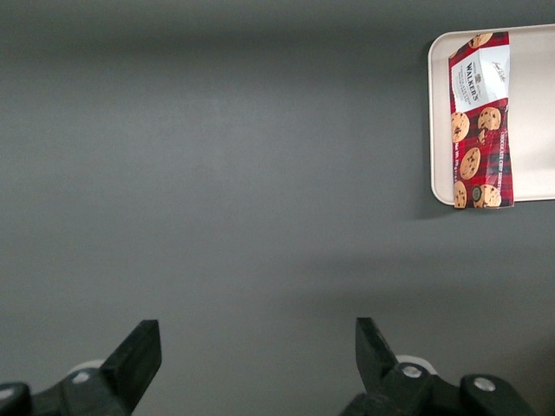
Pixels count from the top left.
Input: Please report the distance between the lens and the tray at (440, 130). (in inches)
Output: 21.1 inches.
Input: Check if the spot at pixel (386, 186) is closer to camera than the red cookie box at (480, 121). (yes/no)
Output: No.
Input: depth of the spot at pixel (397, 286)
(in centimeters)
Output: It's 56.1 centimeters away.
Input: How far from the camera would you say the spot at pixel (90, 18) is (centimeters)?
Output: 53.7 centimeters from the camera.
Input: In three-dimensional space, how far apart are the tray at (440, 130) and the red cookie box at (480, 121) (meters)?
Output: Looks like 0.067 meters.
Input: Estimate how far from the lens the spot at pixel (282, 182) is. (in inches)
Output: That's 21.7 inches.
